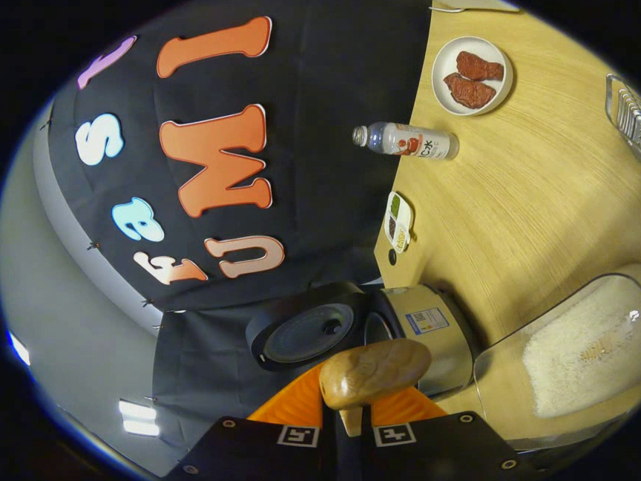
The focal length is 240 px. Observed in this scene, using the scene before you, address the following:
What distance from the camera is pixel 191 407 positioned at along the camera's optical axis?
739 millimetres

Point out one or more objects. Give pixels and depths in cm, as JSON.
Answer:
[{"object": "bottle", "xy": [408, 140], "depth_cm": 35.3}, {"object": "open rice cooker", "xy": [419, 332], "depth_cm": 29.5}, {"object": "wooden spoon", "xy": [375, 372], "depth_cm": 8.6}]

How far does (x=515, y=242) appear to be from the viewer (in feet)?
0.845

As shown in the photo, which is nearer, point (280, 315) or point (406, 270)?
point (280, 315)

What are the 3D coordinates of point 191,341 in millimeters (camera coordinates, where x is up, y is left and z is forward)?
(-609, 731, 1055)

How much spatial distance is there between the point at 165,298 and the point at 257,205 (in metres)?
0.863

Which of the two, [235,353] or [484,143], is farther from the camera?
[235,353]

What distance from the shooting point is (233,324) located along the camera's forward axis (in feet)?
3.755

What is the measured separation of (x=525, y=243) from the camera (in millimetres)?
237

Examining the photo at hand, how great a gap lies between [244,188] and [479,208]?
639mm

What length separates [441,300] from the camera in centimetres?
35.4

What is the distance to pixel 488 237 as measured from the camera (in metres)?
0.323

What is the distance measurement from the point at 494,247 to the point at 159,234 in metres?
1.034

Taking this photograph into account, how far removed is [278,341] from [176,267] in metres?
0.792

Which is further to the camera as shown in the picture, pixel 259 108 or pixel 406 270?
pixel 406 270

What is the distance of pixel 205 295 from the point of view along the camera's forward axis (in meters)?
1.098

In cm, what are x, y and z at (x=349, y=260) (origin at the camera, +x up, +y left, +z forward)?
(-10.4, -13.1, 105.8)

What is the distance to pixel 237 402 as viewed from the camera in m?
0.827
